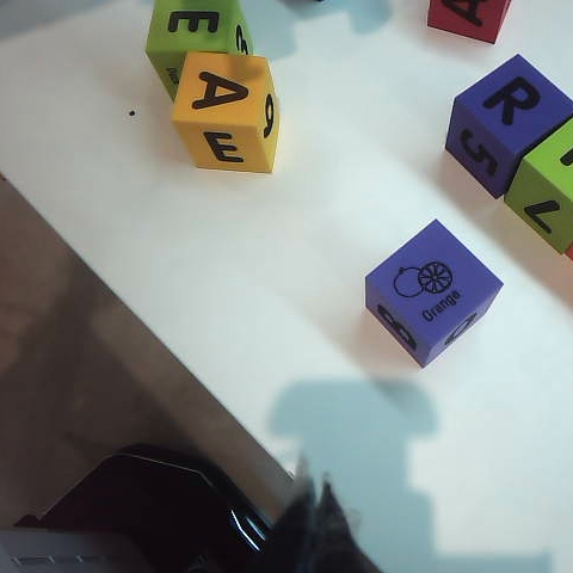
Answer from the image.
<question>Give the vertical distance between the gripper's pointing direction and the red block at 473,23 in the hand-mounted camera view. Measure in cm. Round it. Count up as positive.</question>
<answer>+4</answer>
